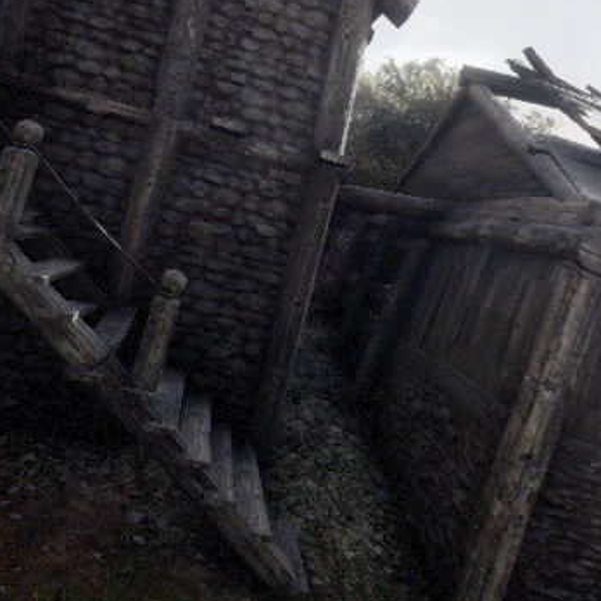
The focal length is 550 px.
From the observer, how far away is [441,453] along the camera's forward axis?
854cm

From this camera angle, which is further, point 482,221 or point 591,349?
point 482,221

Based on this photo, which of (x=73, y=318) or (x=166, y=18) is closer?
(x=73, y=318)

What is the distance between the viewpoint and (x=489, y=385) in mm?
7893

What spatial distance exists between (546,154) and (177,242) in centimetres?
587

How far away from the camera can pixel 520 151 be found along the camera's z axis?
8.80 m

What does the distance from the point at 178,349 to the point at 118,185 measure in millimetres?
2596

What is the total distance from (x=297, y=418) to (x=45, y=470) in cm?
457

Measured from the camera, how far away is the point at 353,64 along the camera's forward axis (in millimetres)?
7972

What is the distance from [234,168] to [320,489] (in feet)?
16.6

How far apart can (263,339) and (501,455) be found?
3.63 meters

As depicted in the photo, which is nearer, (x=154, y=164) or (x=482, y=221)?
(x=154, y=164)

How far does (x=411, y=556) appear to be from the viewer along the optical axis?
8214 millimetres

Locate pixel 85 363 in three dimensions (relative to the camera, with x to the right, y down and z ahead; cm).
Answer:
(-230, 64, 598)

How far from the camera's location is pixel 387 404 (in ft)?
35.3

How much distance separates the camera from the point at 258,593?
680 cm

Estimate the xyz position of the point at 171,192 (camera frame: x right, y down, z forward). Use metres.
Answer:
(-1.89, -1.60, 7.90)

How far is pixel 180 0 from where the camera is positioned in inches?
292

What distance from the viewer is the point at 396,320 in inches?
450

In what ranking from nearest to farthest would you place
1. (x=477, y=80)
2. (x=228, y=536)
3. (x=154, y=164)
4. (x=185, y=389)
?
(x=228, y=536) < (x=154, y=164) < (x=185, y=389) < (x=477, y=80)

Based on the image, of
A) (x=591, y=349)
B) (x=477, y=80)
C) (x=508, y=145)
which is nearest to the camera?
(x=591, y=349)

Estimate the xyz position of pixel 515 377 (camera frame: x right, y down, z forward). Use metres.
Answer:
(2.76, 0.94, 7.40)

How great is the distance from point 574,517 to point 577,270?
3064 mm
